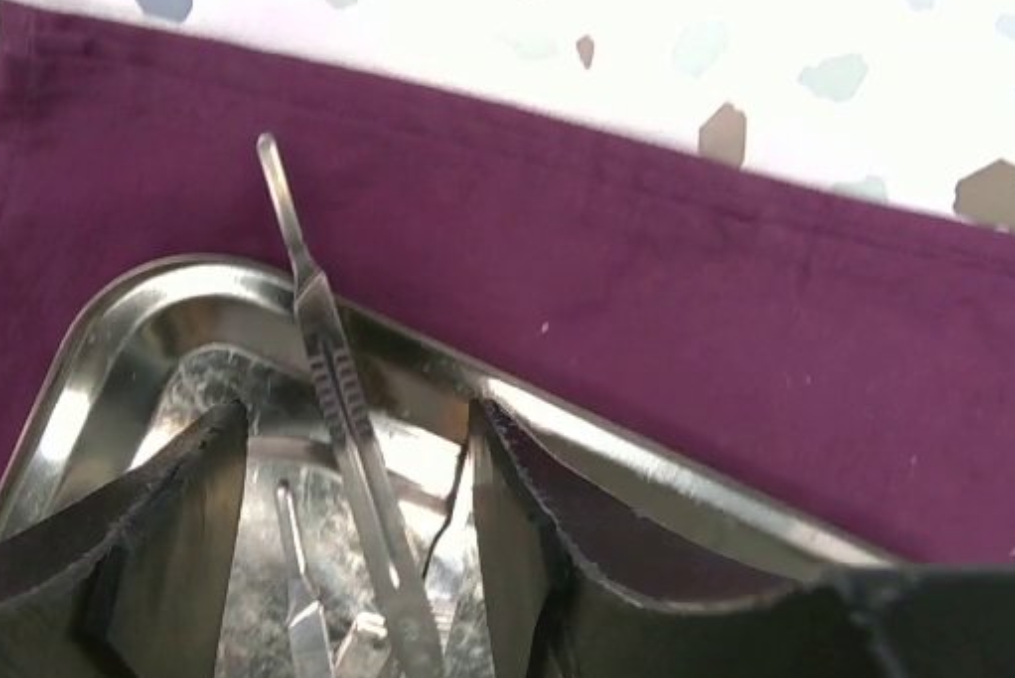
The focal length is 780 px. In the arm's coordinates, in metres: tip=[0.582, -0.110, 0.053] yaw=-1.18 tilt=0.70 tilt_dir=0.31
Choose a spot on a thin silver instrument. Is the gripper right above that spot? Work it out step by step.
Thin silver instrument: pixel (374, 506)
Going straight down, the gripper lands at: (355, 378)
Error right in the picture ~ 0.005 m
Error up in the picture ~ -0.030 m
Picture right, in the arm's axes = (cos(yaw), sin(yaw)) = (cos(-1.18), sin(-1.18)) = (0.381, -0.925)
Picture up, in the arm's axes = (-sin(yaw), cos(yaw)) = (0.925, 0.381)
Move = error right * picture right + error up * picture up = 0.005 * (0.381, -0.925) + (-0.030) * (0.925, 0.381) = (-0.026, -0.016) m
Target = tip + move = (0.582, -0.110) + (-0.026, -0.016) = (0.556, -0.126) m
Length of the move = sqrt((-0.026)**2 + (-0.016)**2) = 0.031 m
Lined up (within 0.02 m)? 0.031 >= 0.02, so no
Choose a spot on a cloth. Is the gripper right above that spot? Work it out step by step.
Cloth: pixel (819, 344)
Going straight down, the gripper lands at: (355, 378)
Error right in the picture ~ 0.112 m
Error up in the picture ~ 0.005 m
Picture right, in the arm's axes = (cos(yaw), sin(yaw)) = (cos(-1.18), sin(-1.18)) = (0.381, -0.925)
Picture up, in the arm's axes = (-sin(yaw), cos(yaw)) = (0.925, 0.381)
Move = error right * picture right + error up * picture up = 0.112 * (0.381, -0.925) + 0.005 * (0.925, 0.381) = (0.047, -0.102) m
Target = tip + move = (0.582, -0.110) + (0.047, -0.102) = (0.629, -0.212) m
Length of the move = sqrt(0.047**2 + (-0.102)**2) = 0.112 m
Lined up (within 0.02 m)? 0.112 >= 0.02, so no
